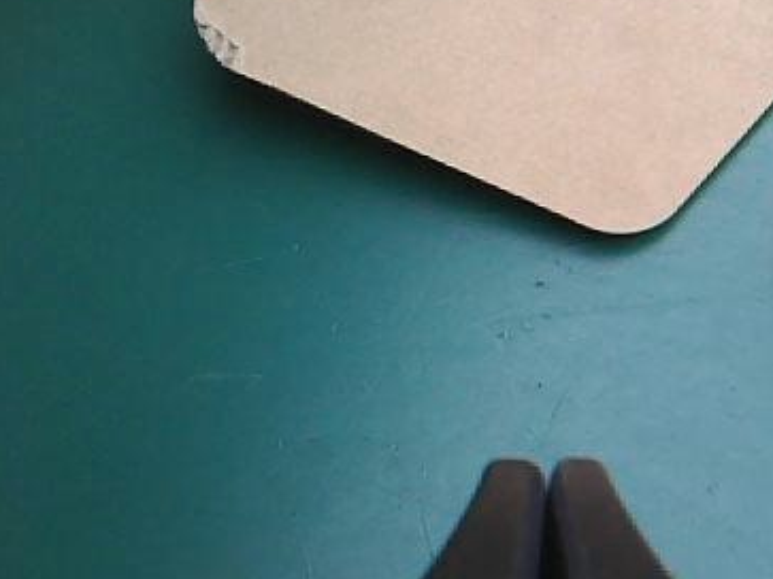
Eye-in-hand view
distance gripper fingertips→the teal-green cover seen at (173, 437)?
5.4 inches in a straight line.
